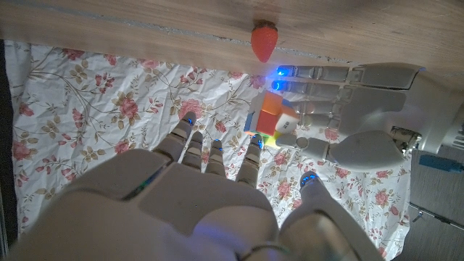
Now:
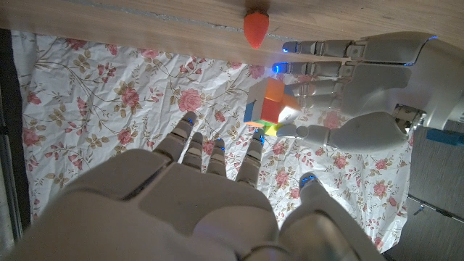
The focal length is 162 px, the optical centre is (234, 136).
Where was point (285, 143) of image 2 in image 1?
[287, 153]
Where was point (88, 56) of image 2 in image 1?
[85, 66]
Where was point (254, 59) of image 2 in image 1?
[255, 69]
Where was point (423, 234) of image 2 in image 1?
[423, 241]
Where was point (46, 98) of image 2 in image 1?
[40, 109]
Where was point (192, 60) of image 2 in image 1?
[193, 70]
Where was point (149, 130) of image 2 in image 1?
[148, 142]
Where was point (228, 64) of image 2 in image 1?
[229, 74]
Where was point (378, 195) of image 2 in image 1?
[379, 204]
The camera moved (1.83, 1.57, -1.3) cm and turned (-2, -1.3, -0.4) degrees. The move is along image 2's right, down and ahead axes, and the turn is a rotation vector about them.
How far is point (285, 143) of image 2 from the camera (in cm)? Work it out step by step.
In image 1: (287, 153)
Lens distortion: small
With the camera's turn undone = (287, 153) rotated by (2, 1.3, 0.4) degrees = (291, 148)
Shift in x = 291 - 285 = 6 px, too small to triangulate
Estimated depth ~ 66.2 cm
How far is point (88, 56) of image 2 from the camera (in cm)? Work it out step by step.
In image 1: (85, 66)
Lens distortion: small, but non-square pixels can throw off triangulation
Estimated depth ~ 49.8 cm
